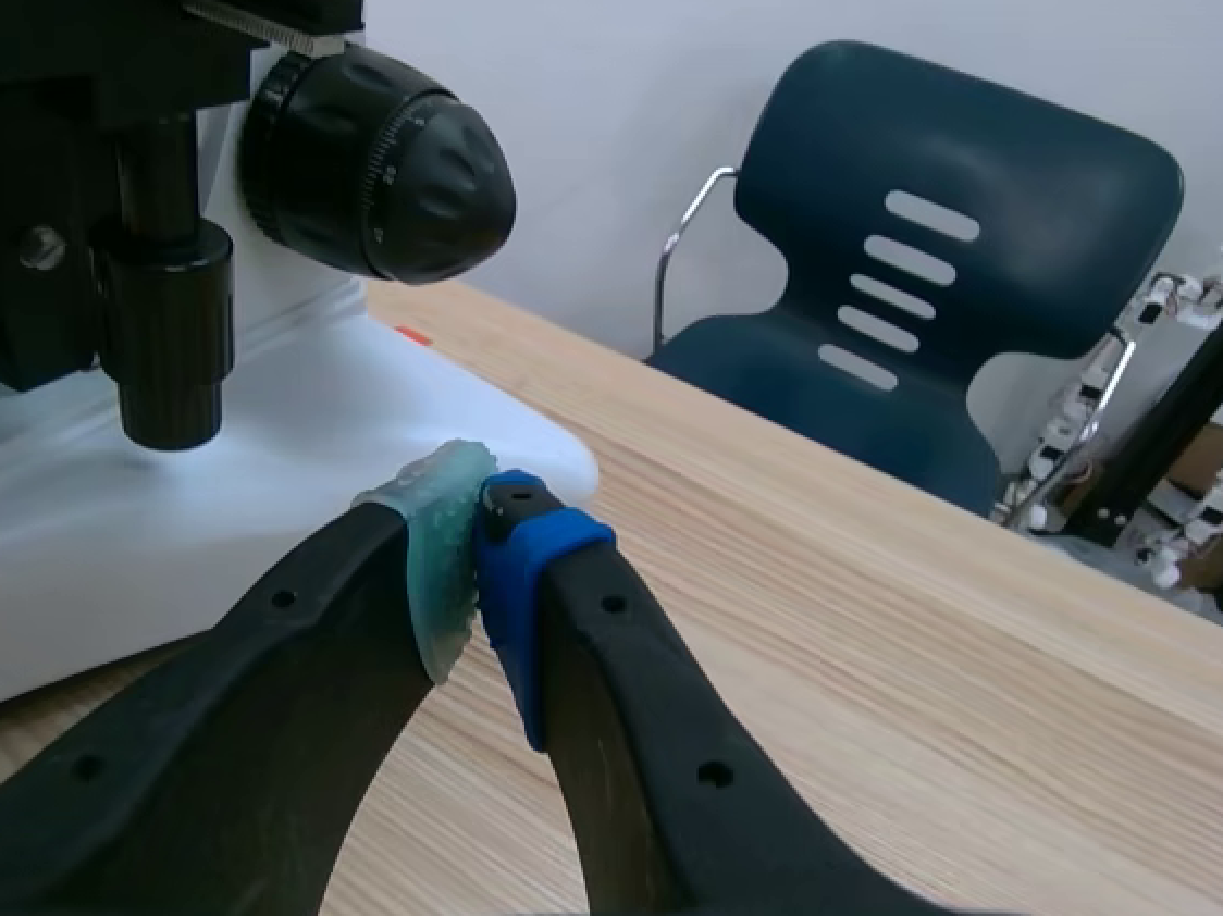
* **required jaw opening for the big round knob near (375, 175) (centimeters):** 6.7
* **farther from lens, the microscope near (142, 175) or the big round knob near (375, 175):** big round knob
